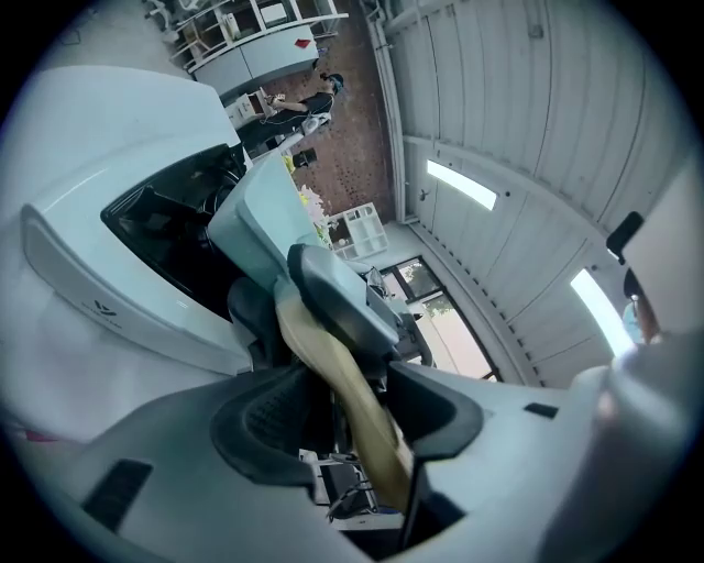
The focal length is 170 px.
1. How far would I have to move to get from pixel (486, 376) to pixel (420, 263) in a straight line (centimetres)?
approx 252.3 centimetres
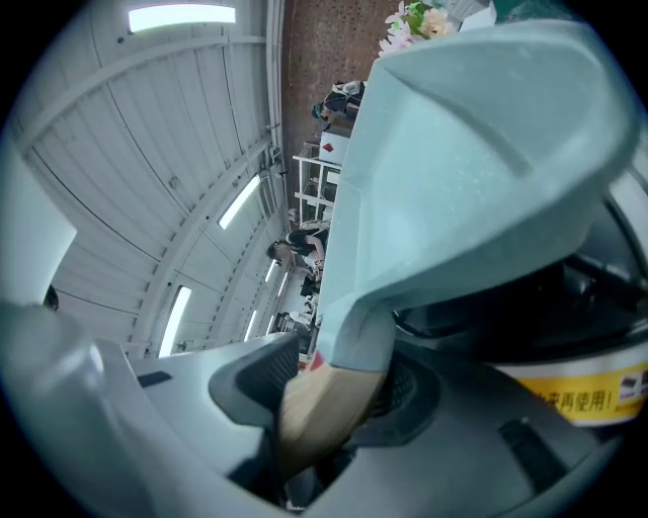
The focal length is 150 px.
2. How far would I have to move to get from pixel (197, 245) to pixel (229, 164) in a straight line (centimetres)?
approx 149.1 centimetres
